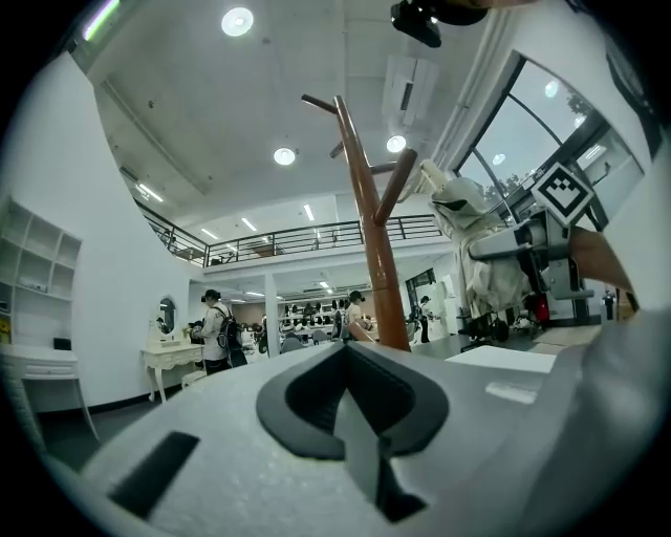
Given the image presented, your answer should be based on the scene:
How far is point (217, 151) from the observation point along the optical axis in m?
3.404

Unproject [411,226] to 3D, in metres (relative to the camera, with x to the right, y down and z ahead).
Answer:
(2.255, -1.269, 4.595)

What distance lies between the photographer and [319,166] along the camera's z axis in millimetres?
4575

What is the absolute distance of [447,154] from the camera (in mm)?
3316

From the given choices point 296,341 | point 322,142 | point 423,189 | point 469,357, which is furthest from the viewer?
point 423,189

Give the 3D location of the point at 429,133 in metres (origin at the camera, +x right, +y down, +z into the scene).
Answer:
(2.688, -3.971, 3.494)

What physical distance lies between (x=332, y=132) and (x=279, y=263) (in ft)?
13.075

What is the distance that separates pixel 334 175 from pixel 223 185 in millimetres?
3976

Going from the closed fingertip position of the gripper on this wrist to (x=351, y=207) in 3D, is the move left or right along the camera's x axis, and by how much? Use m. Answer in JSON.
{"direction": "right", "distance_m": 0.403}

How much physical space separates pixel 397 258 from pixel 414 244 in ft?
1.980

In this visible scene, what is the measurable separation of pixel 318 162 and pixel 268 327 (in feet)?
16.555

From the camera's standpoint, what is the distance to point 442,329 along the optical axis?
164.87 inches

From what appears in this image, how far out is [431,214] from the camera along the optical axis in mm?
4619

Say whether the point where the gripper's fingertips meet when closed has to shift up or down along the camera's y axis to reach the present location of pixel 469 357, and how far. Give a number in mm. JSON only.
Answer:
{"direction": "down", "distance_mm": 558}

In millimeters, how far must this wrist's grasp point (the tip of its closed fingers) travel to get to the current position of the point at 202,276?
5901

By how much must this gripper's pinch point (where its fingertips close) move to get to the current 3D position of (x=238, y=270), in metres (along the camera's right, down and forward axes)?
(-2.871, 0.044, 3.950)

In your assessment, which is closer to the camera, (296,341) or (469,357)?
(469,357)

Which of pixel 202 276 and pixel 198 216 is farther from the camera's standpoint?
pixel 198 216

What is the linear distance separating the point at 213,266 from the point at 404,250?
5.577m

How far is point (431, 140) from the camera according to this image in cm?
366.0

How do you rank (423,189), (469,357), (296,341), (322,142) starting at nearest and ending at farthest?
1. (469,357)
2. (296,341)
3. (322,142)
4. (423,189)

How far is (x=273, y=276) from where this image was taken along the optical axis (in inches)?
159.27

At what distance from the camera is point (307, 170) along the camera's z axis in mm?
4615

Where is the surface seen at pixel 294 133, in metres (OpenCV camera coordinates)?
(-1.248, -3.696, 3.535)

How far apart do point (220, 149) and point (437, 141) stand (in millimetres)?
6513

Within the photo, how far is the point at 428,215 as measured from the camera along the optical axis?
14.867 ft
